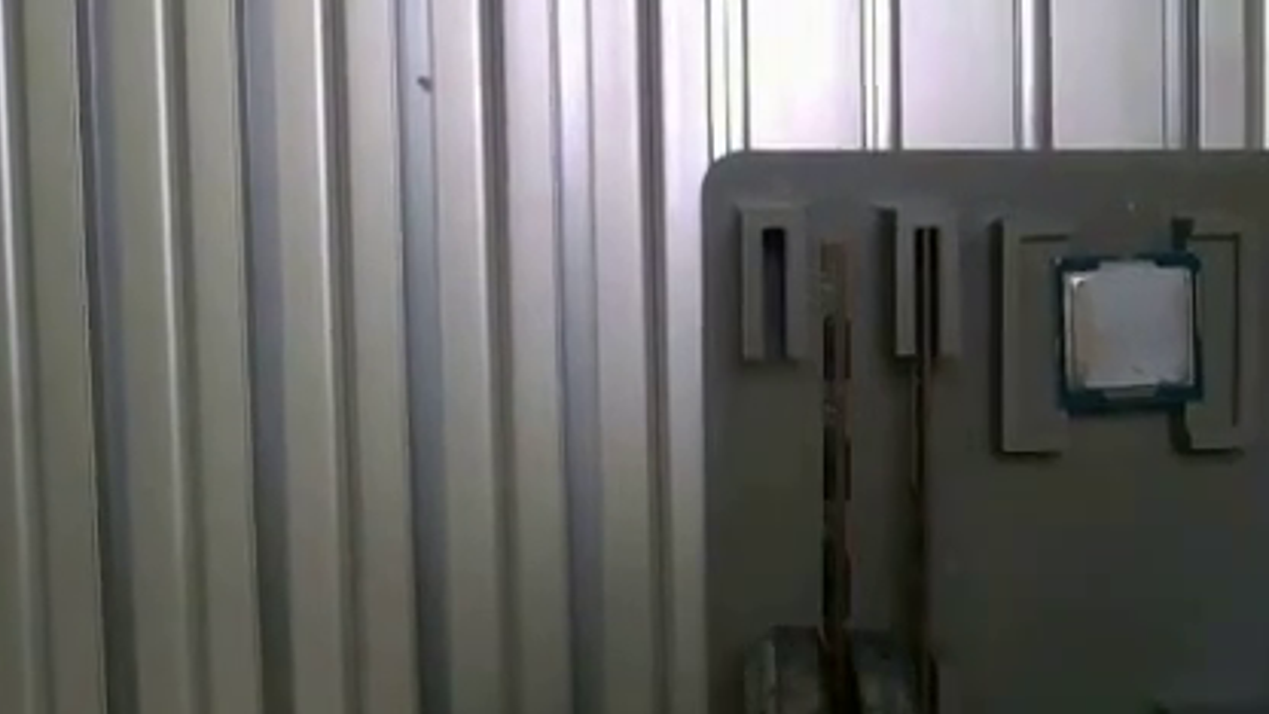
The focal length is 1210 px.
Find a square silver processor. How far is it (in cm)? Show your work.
Location: (1127, 309)
Edges: (1126, 260), (1130, 394)
Apparent size = sqrt((1130 - 1126)^2 + (394 - 260)^2) = 134 px
True size ≈ 3.3 cm
Depth = focal length * true size / apparent size = 1210 * 3.3 / 134 = 29.8 cm
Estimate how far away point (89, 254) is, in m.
0.299
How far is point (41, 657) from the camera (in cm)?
30.3
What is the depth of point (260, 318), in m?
0.302
